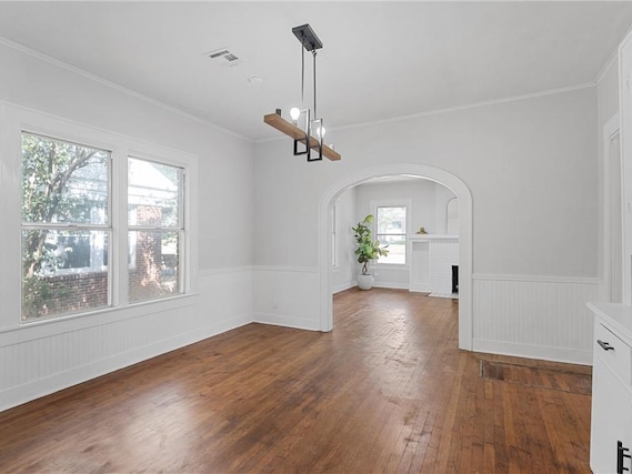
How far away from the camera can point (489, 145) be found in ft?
13.8

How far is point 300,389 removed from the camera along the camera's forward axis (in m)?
3.21

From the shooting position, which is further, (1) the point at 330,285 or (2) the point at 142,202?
(1) the point at 330,285

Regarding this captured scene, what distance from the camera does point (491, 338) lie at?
4.20 meters

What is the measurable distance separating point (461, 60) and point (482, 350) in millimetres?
3206

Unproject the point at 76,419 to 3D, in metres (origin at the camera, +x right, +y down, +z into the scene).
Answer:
(-1.81, 1.38, 2.66)

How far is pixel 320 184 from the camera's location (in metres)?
5.27

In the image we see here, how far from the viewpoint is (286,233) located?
18.1 ft

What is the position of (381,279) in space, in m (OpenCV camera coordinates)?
(1.80, 1.16, 9.64)

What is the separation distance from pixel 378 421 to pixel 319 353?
1.63m

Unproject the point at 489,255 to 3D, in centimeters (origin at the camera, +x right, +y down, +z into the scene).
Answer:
(209, 23, 423)

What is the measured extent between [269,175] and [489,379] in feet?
13.4

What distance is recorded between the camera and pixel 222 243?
5.18 meters

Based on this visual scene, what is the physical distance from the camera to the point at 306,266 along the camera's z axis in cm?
536

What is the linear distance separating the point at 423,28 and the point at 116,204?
3.35m

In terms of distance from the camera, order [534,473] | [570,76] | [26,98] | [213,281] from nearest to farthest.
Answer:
1. [534,473]
2. [26,98]
3. [570,76]
4. [213,281]

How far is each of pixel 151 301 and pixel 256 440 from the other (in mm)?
2385

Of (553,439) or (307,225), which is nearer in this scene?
(553,439)

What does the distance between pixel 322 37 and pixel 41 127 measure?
2546 millimetres

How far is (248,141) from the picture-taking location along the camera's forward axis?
18.6ft

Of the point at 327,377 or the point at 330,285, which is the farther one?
the point at 330,285

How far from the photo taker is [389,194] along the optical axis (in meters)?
9.60

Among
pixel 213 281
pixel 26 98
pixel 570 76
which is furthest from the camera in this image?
pixel 213 281
